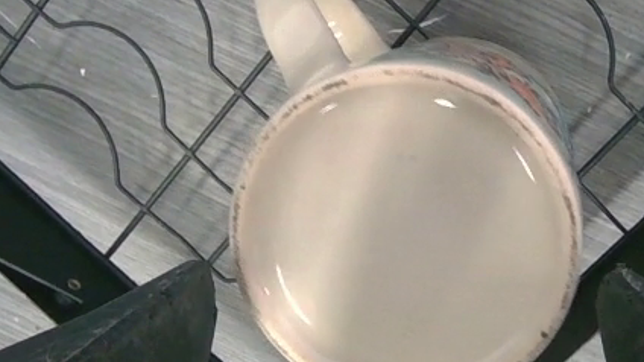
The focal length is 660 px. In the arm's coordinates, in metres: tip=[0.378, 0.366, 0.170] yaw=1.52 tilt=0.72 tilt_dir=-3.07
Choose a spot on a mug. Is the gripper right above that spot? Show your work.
Mug: at (404, 225)
Spot straight below the gripper: (403, 279)
Error right in the picture ≈ 0.002 m
Error up in the picture ≈ 0.015 m
Picture right, in the arm's axes = (cos(yaw), sin(yaw)) = (cos(1.52), sin(1.52)) = (0.051, 0.999)
Picture up, in the arm's axes = (-sin(yaw), cos(yaw)) = (-0.999, 0.051)
Move = error right × picture right + error up × picture up = 0.002 × (0.051, 0.999) + 0.015 × (-0.999, 0.051) = (-0.015, 0.003) m
New position = tip + move = (0.378, 0.366) + (-0.015, 0.003) = (0.363, 0.369) m
Length of the move = √((-0.015)² + 0.003²) = 0.015 m
Lined up (within 0.02 m)? 0.015 < 0.02, so yes
